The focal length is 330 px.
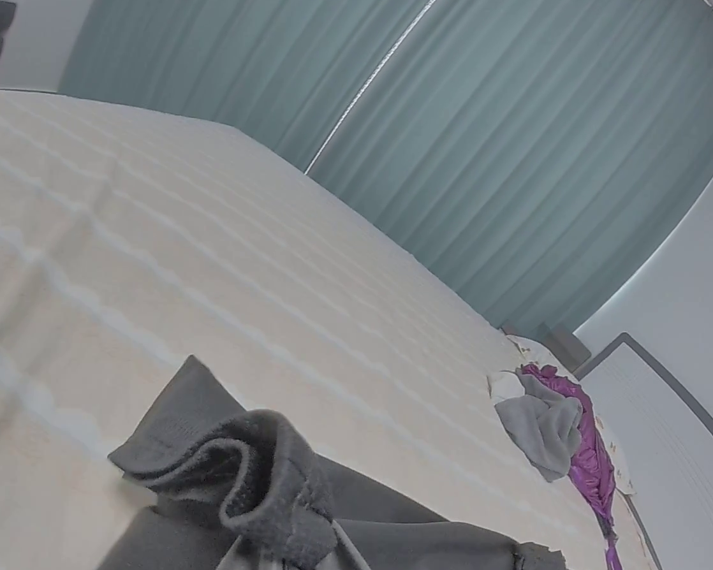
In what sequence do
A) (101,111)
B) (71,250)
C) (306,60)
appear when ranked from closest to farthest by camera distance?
(71,250) → (101,111) → (306,60)

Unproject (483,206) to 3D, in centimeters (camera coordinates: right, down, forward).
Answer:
(62.2, -39.3, 163.0)

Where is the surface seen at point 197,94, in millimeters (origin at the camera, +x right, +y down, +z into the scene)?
(-753, -1009, 1483)

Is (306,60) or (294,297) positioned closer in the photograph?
(294,297)

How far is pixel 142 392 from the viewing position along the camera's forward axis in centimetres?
15.1

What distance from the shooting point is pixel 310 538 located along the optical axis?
0.198 ft

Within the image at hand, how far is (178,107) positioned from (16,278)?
5.873 feet

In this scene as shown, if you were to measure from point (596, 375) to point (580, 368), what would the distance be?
10.9 cm

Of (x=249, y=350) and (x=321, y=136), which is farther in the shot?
(x=321, y=136)

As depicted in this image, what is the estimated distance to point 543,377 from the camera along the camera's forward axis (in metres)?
0.671

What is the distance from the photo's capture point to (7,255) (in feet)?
0.474

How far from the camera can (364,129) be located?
60.47 inches

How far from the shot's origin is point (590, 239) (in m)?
1.627

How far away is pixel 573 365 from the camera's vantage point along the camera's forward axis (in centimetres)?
155.0

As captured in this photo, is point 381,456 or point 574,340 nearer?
point 381,456

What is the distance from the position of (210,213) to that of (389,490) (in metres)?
0.374

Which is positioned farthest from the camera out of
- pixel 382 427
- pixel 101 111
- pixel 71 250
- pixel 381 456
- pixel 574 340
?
pixel 574 340

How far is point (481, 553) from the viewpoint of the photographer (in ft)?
0.683

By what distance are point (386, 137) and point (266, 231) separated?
4.142 ft

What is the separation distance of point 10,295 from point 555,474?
716 millimetres

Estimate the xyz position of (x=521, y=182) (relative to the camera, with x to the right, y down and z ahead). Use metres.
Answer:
(0.808, -0.517, 1.573)

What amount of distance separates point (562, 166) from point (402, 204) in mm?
826

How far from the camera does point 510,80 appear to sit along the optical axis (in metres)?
1.419
